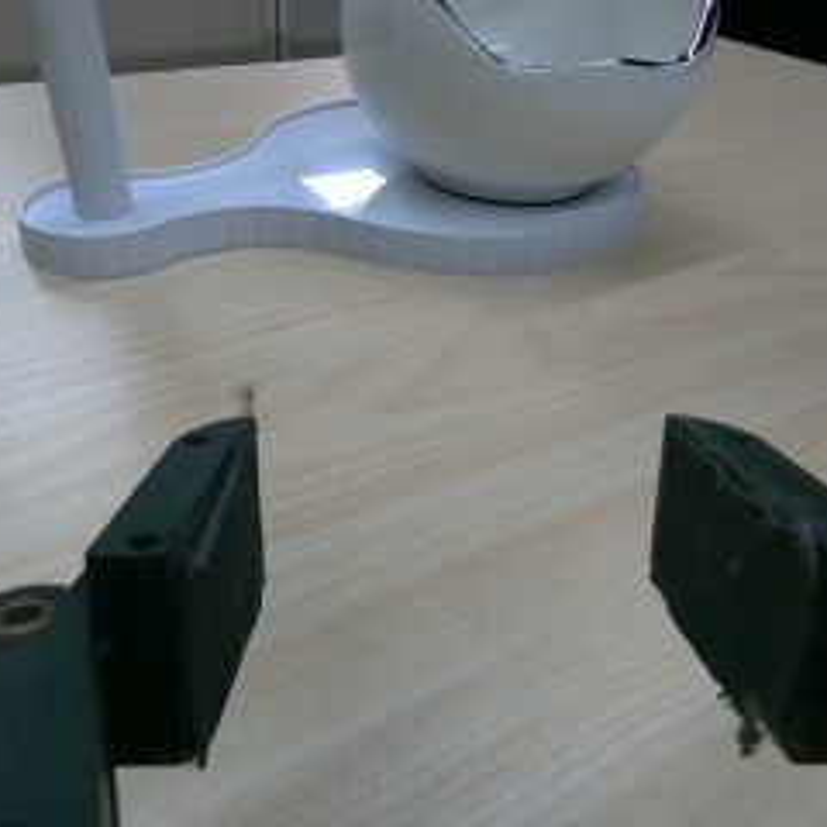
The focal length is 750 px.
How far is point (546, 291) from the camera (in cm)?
26.4
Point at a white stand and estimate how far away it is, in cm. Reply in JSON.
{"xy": [239, 215], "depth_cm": 27.0}
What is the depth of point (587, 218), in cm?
27.6
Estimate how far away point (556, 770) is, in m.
0.129
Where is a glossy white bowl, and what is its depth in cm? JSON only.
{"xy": [522, 94], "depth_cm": 23.1}
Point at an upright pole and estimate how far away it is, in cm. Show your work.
Pixel: (80, 105)
Edges: (52, 114), (113, 103)
Size in pixels = √((113 − 52)² + (114 − 103)²) = 62 px
Physical size ≈ 2.0 cm
Depth = focal length × physical size ÷ size in pixels = 750 × 2.0 ÷ 62 = 24.2 cm
